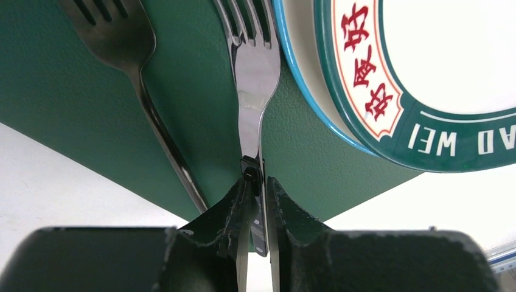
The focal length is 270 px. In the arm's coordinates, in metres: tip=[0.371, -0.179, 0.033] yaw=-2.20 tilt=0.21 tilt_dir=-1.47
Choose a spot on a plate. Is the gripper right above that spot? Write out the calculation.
Plate: at (418, 60)
Where the gripper would land: (255, 162)
Offset right in the image ≈ 0.069 m
Offset up in the image ≈ 0.067 m
Image right, in the arm's axes = (cos(yaw), sin(yaw)) = (cos(-2.20), sin(-2.20)) = (-0.589, -0.808)
Image up, in the arm's axes = (-sin(yaw), cos(yaw)) = (0.808, -0.589)
Move = offset right · image right + offset up · image up = 0.069 · (-0.589, -0.808) + 0.067 · (0.808, -0.589) = (0.013, -0.095) m
Target = tip + move = (0.371, -0.179) + (0.013, -0.095) = (0.384, -0.274) m
Length of the move = √(0.013² + (-0.095)²) = 0.096 m
Lined up (within 0.02 m)? 0.096 ≥ 0.02, so no
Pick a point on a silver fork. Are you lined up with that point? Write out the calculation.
Silver fork: at (255, 59)
Where the gripper would land: (255, 162)
Offset right in the image ≈ 0.000 m
Offset up in the image ≈ 0.068 m
Image right, in the arm's axes = (cos(yaw), sin(yaw)) = (cos(-2.20), sin(-2.20)) = (-0.589, -0.808)
Image up, in the arm's axes = (-sin(yaw), cos(yaw)) = (0.808, -0.589)
Move = offset right · image right + offset up · image up = 0.000 · (-0.589, -0.808) + 0.068 · (0.808, -0.589) = (0.055, -0.040) m
Target = tip + move = (0.371, -0.179) + (0.055, -0.040) = (0.426, -0.219) m
Length of the move = √(0.055² + (-0.040)²) = 0.068 m
Lined up (within 0.02 m)? 0.068 ≥ 0.02, so no
